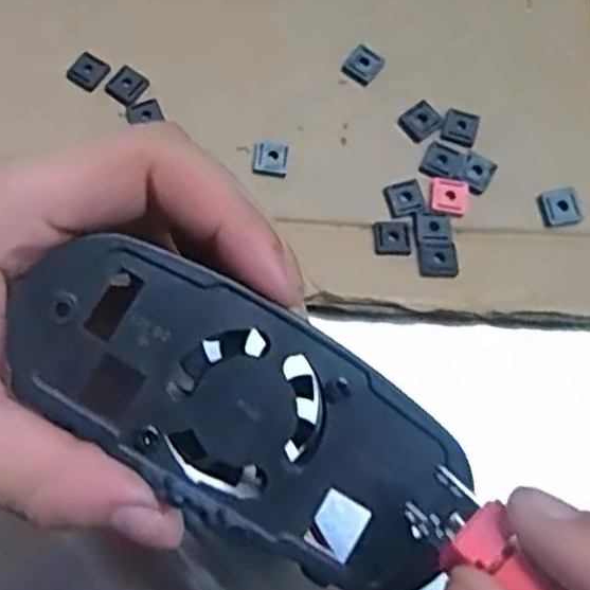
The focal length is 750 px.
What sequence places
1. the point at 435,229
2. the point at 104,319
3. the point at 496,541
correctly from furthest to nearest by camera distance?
1. the point at 435,229
2. the point at 104,319
3. the point at 496,541

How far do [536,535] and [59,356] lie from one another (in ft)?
0.34

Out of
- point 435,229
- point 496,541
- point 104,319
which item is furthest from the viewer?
point 435,229

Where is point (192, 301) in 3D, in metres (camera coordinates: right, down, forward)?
(-0.024, 0.001, 0.171)

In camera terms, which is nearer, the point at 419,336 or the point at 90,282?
the point at 90,282

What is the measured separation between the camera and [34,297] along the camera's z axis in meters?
0.17

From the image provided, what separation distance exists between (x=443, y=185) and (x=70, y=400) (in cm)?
17.3

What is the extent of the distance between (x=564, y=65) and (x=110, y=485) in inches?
10.02

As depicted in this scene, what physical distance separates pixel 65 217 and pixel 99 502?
0.06m

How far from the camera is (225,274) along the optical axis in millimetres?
172

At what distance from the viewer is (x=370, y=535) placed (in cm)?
17.8

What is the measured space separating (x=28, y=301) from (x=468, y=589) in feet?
0.35

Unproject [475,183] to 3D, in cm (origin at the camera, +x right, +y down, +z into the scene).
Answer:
(6.8, -4.3, 28.8)

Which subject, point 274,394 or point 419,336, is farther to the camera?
point 419,336

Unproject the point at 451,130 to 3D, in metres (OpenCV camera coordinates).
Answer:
(0.061, -0.065, 0.296)

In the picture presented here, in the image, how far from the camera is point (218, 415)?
17.3 centimetres

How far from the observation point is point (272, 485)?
17.6 centimetres

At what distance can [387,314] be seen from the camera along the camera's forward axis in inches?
10.81

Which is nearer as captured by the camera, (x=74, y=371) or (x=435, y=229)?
(x=74, y=371)

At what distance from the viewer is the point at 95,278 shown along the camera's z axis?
168 millimetres

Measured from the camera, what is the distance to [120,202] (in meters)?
0.17

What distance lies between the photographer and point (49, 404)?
6.57 inches

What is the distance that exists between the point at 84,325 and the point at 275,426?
0.05 metres
